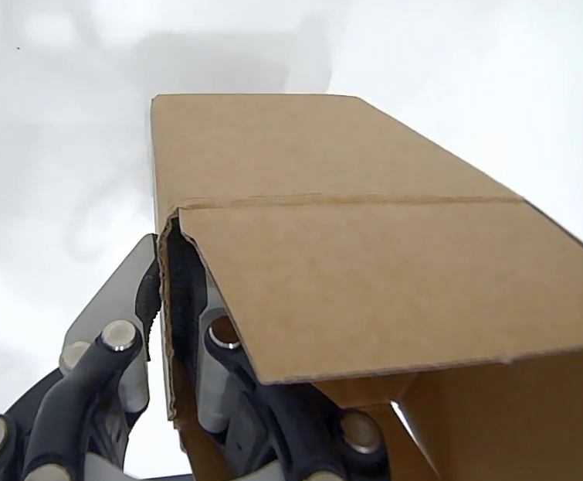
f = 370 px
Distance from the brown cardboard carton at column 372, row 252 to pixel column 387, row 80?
0.126m
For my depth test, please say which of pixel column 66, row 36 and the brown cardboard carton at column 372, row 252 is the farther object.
pixel column 66, row 36
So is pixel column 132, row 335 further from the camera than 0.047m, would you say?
yes
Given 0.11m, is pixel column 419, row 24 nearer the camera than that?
no
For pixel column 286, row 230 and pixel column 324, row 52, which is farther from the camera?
pixel column 324, row 52
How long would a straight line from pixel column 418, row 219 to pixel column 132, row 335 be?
0.079m
